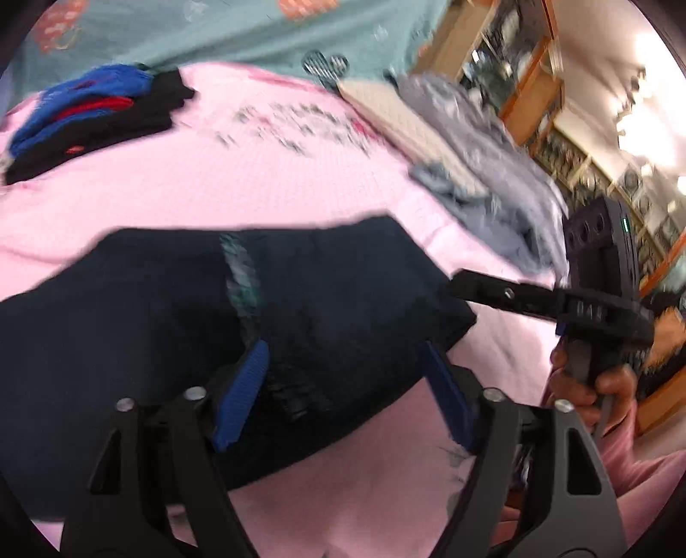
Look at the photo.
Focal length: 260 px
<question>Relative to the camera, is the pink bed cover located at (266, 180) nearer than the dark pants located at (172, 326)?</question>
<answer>Nope.</answer>
